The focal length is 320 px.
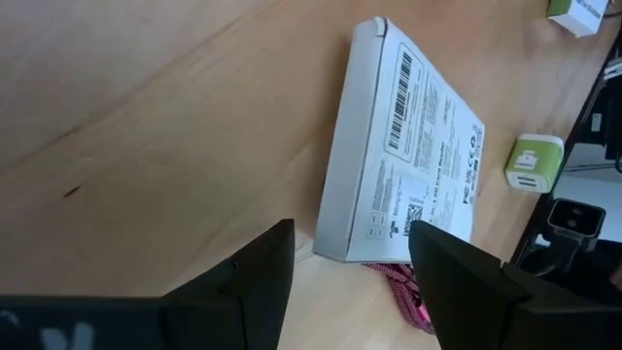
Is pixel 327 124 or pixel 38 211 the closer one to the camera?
pixel 38 211

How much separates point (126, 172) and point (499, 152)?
0.261 metres

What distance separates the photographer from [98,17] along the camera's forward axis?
0.221ft

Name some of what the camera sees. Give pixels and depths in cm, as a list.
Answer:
- white packet [408, 157]: 11.6 cm

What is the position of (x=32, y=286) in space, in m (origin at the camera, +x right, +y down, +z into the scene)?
(-0.061, 0.023, 0.067)

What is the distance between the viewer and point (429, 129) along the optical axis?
0.128 metres

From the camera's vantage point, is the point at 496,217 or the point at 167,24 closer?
the point at 167,24

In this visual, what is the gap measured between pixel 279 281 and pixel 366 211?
0.035m

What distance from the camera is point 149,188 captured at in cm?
8.0

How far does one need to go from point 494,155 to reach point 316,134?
189 millimetres

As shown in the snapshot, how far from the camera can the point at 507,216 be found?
294 millimetres

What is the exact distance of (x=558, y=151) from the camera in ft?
0.828

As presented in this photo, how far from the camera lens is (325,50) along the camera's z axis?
0.112 meters

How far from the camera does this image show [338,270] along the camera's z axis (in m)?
0.137

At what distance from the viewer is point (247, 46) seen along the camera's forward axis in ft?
0.300

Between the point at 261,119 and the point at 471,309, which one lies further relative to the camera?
the point at 261,119

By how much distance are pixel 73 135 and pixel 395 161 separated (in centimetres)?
9.1

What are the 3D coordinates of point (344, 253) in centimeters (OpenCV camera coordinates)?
(0.9, 2.3, 9.6)
